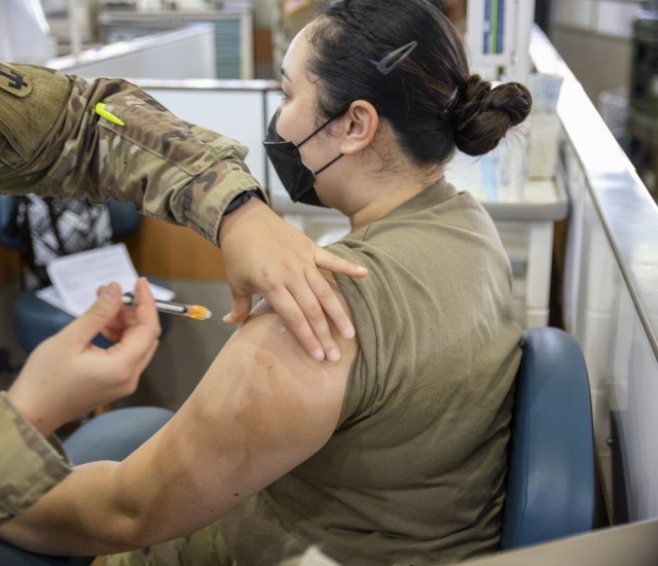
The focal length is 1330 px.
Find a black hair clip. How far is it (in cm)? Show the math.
Pixel: (395, 58)
Opposite edges: (377, 70), (416, 41)
Span in pixels = √((416 - 377)² + (70 - 41)²) = 49 px
Physical span ≈ 6.3 cm
Depth = focal length × physical span / span in pixels = 1330 × 6.3 / 49 = 171.0 cm
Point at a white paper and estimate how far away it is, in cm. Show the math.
Pixel: (92, 277)
Opposite edges: (37, 291), (173, 291)
Span in pixels = 173 - 37 = 136 px
Physical span ≈ 33.0 cm
Depth = focal length × physical span / span in pixels = 1330 × 33.0 / 136 = 322.7 cm
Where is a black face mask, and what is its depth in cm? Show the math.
Pixel: (293, 165)
Opposite edges: (270, 120), (315, 205)
Span in pixels = √((315 - 270)² + (205 - 120)²) = 96 px
Physical span ≈ 13.7 cm
Depth = focal length × physical span / span in pixels = 1330 × 13.7 / 96 = 189.8 cm
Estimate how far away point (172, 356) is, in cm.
339.9
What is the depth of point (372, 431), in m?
1.632
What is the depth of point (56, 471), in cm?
139.6
